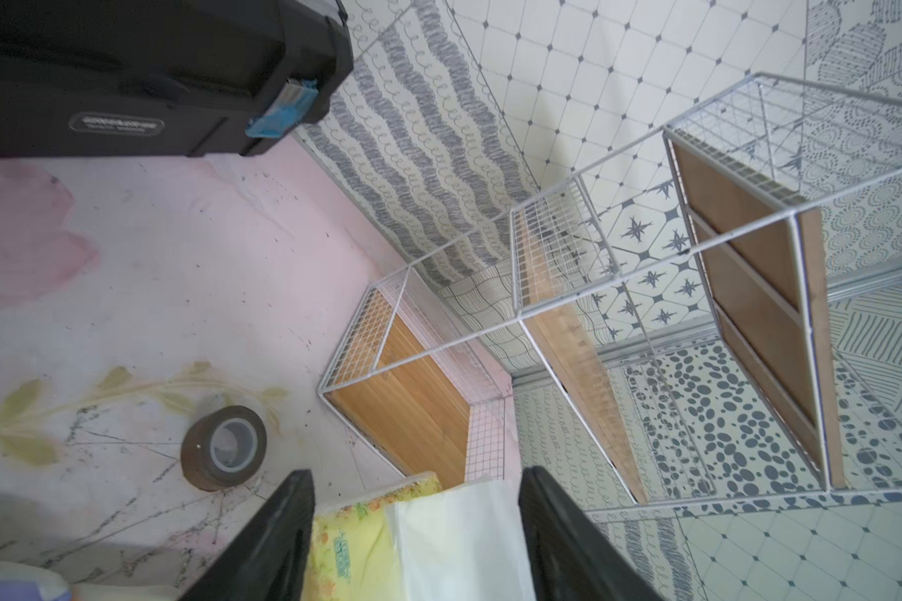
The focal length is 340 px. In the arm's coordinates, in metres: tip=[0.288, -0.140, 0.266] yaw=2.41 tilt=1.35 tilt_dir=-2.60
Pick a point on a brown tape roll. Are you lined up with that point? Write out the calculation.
Brown tape roll: at (223, 447)
Spot straight below the gripper: (91, 560)
Offset right in the image ≈ 0.042 m
Offset up in the image ≈ 0.069 m
Image right, in the arm's axes = (cos(yaw), sin(yaw)) = (cos(2.41), sin(2.41)) = (-0.744, 0.668)
Image up, in the arm's axes = (-sin(yaw), cos(yaw)) = (-0.668, -0.744)
Move = offset right × image right + offset up × image up = 0.042 × (-0.744, 0.668) + 0.069 × (-0.668, -0.744) = (-0.077, -0.023) m
Goal = tip + move = (0.288, -0.140) + (-0.077, -0.023) = (0.211, -0.163) m
Length of the move = √((-0.077)² + (-0.023)²) = 0.080 m
Lined up (within 0.02 m)? 0.080 ≥ 0.02, so no
